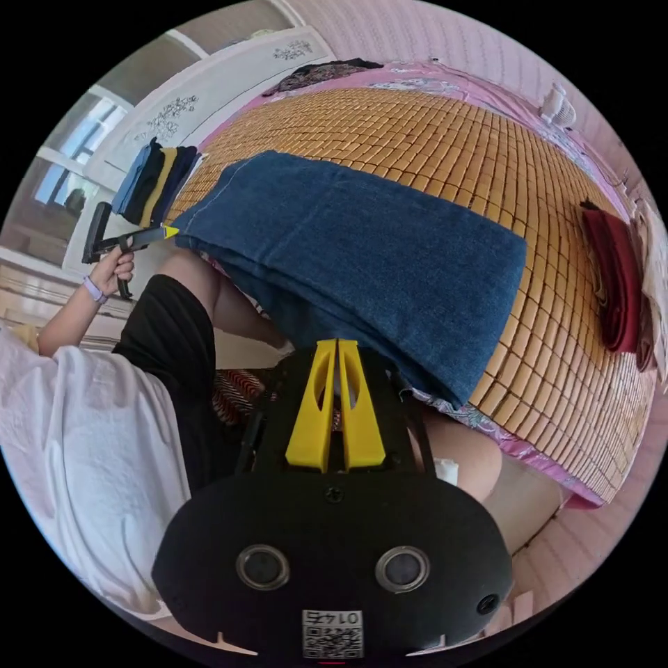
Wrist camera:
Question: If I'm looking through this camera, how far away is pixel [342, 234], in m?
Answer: ~0.225 metres.

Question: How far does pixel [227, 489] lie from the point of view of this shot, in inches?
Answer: ~1.7 inches.

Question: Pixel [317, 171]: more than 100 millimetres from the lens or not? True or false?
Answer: True.

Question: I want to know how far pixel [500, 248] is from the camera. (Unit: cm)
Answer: ~16.7 centimetres.

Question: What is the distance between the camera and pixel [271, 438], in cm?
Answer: ~6.4 centimetres.

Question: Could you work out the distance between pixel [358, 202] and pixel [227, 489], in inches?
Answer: ~12.2 inches.

